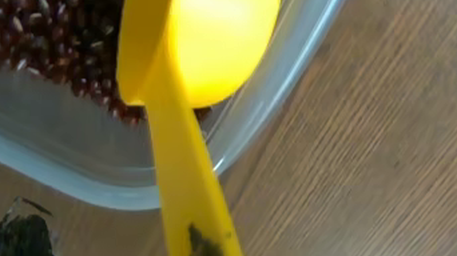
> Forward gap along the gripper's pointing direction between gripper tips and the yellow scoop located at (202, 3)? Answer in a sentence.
Ignoring sideways offset, the yellow scoop located at (202, 3) is ahead of the fingertips along the gripper's axis by 16 millimetres.
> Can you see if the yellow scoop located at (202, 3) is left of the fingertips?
Yes.
